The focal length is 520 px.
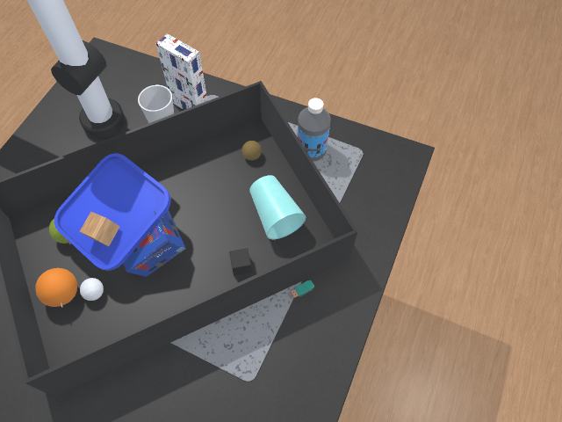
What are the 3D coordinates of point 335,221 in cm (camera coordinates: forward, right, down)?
(100.7, 10.4, 1.9)

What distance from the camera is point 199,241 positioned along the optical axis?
1.049 metres

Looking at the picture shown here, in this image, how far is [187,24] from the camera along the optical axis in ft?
7.801

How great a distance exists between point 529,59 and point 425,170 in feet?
4.813

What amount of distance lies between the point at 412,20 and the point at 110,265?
1962mm

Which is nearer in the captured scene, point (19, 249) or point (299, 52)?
point (19, 249)

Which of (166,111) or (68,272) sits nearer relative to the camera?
(68,272)

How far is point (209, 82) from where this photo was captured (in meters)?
1.264

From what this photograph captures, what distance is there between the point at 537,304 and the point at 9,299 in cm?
157.5

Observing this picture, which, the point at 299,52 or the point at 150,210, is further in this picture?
the point at 299,52

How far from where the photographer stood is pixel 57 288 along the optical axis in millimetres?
927

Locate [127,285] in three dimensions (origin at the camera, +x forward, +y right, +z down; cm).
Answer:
(100.2, -29.9, 14.5)

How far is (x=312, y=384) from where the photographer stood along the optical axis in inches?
36.24

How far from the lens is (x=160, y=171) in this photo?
113.0 cm

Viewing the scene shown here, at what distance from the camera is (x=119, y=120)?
46.05 inches

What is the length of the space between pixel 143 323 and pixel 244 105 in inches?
19.87

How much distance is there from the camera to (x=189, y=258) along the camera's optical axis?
3.383 ft
